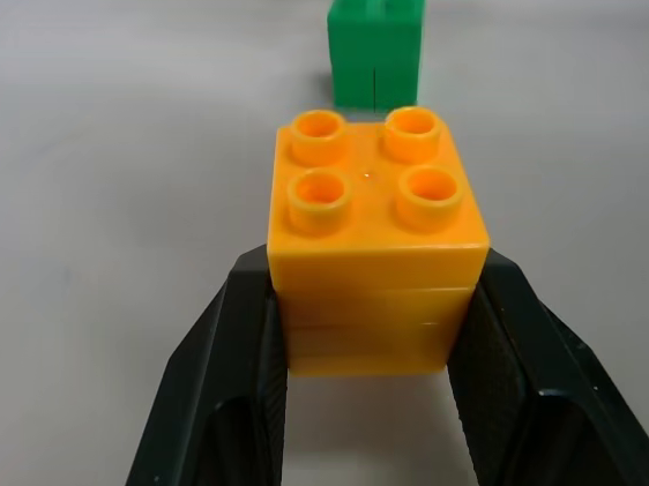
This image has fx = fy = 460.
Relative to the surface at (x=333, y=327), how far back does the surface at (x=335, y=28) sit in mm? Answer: 71
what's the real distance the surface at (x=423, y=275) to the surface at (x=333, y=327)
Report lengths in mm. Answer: 18
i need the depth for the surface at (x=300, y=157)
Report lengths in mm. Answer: 80
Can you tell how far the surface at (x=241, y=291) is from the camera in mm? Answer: 70
